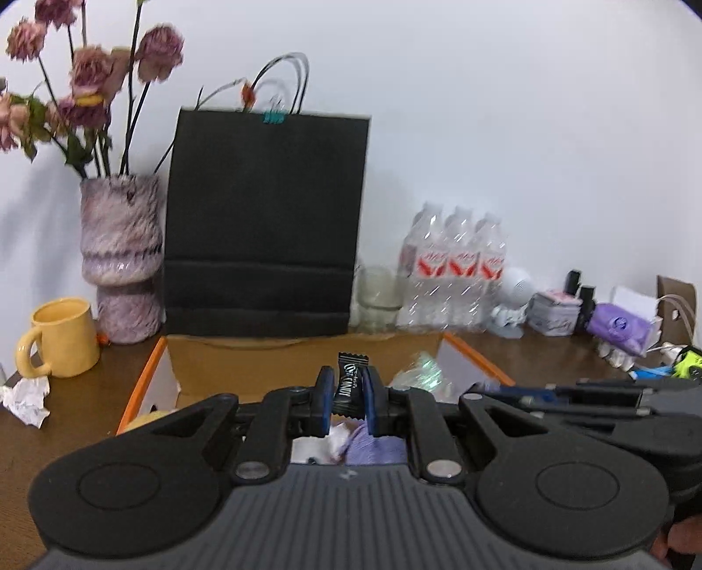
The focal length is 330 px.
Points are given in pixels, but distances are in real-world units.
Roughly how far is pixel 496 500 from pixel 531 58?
2.565 feet

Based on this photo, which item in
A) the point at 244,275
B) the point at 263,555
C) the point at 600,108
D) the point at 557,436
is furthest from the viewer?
the point at 600,108

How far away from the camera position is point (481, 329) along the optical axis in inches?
23.79

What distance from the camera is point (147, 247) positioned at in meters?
0.384

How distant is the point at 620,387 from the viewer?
0.134 metres

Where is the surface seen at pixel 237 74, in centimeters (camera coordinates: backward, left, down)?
(-40.8, 17.6, -34.4)

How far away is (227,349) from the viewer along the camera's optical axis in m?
0.321

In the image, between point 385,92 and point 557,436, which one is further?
point 385,92

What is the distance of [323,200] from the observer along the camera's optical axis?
396 mm

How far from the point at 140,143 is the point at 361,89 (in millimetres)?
370

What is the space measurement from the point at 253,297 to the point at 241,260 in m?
0.051

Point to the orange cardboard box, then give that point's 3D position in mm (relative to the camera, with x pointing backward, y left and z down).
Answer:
[145, 373], at (-230, 171, 67)

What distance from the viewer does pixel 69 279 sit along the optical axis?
17.38 inches

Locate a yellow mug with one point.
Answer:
(62, 338)

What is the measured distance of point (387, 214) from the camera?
537mm

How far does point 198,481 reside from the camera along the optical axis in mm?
51

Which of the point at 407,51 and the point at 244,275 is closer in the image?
the point at 244,275

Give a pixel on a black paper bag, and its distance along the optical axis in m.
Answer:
(263, 219), 0.391 m

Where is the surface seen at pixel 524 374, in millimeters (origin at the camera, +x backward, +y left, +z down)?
(-446, -273, 126)

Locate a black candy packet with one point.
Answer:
(351, 382)

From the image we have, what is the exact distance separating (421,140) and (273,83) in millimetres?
263
